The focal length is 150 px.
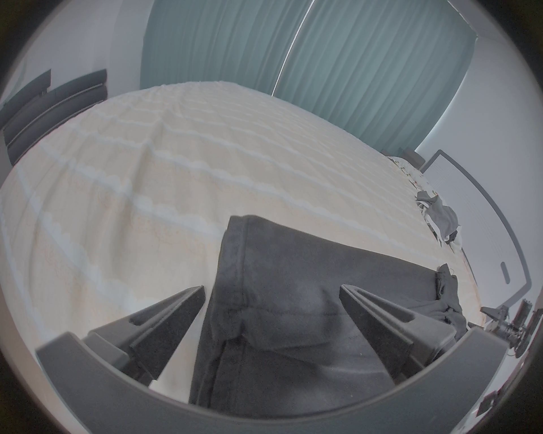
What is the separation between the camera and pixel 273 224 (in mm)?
137

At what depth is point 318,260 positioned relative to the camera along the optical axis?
12.4cm

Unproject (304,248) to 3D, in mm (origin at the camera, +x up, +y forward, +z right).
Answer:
(-28, 127, 30)

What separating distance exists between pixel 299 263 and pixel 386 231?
22.3 centimetres

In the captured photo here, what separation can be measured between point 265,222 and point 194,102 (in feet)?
1.352

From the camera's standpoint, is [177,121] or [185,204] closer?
[185,204]

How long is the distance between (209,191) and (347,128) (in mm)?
1639

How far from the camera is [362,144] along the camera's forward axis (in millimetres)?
852

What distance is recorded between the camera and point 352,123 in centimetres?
119.5

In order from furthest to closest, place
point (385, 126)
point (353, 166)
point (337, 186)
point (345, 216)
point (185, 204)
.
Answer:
1. point (385, 126)
2. point (353, 166)
3. point (337, 186)
4. point (345, 216)
5. point (185, 204)

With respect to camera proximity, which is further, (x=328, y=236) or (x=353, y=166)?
(x=353, y=166)

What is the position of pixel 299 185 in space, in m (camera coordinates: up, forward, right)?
(0.046, 0.210, 0.043)

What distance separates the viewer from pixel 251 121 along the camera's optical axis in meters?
0.320

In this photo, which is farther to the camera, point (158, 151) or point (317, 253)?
point (158, 151)

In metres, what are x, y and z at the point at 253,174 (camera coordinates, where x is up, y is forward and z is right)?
(0.055, 0.186, -0.022)

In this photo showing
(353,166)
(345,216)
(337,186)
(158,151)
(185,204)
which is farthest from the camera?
(353,166)

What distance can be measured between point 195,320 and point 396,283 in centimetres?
21.7

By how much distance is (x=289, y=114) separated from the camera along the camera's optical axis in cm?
55.5

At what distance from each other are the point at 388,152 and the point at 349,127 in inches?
21.80

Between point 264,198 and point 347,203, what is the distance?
15.2 centimetres

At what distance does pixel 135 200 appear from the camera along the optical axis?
103 millimetres

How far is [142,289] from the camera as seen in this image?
0.236 ft

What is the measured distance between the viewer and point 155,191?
119 millimetres
